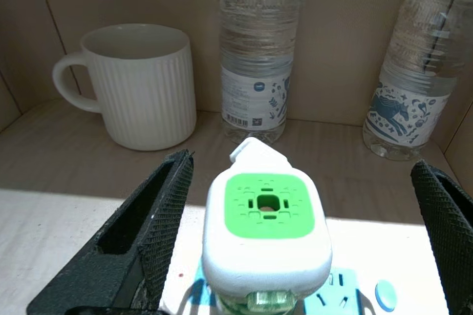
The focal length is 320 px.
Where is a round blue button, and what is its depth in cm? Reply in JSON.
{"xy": [385, 291], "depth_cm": 19.1}
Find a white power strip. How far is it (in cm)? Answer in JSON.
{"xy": [381, 250], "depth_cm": 25.0}
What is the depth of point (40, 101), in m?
0.37
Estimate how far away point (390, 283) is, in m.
0.20
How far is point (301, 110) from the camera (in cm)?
38.6
